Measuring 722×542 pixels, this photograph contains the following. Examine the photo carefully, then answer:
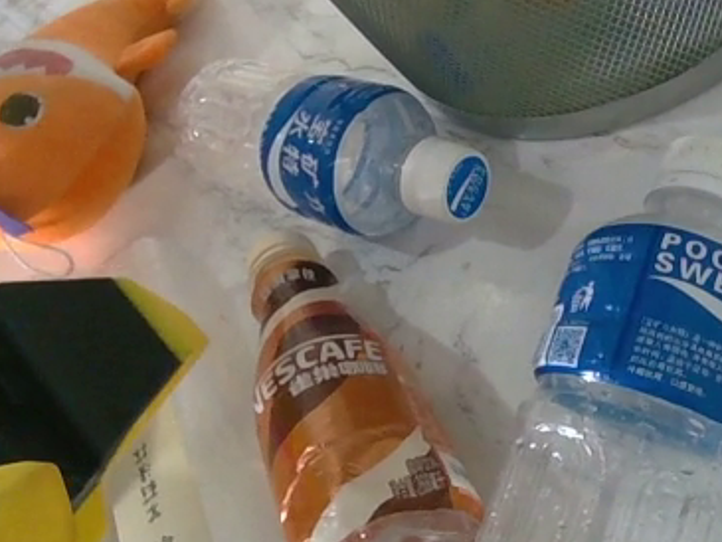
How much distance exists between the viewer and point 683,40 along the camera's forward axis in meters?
0.264

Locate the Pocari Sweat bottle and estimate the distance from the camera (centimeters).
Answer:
[657,341], 19.3 centimeters

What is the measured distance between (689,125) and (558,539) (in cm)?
17.3

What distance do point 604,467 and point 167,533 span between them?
5.63 inches

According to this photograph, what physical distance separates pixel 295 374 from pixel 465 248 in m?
0.097

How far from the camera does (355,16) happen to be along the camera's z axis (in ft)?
1.000

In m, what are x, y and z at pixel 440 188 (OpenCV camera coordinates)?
(0.029, -0.030, 0.283)

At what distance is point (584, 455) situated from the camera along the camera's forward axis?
194 millimetres

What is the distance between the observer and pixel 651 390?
0.190 m

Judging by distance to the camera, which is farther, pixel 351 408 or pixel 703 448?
pixel 351 408

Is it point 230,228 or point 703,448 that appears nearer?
point 703,448

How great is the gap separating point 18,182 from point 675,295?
1.084 feet

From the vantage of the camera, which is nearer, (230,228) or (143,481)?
(143,481)

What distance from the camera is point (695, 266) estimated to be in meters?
0.198

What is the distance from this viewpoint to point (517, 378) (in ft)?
0.919

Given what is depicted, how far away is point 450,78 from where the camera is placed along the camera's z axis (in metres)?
0.305

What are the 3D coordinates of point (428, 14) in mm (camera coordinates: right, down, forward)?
(24, -91, 269)

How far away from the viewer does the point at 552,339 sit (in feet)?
0.700
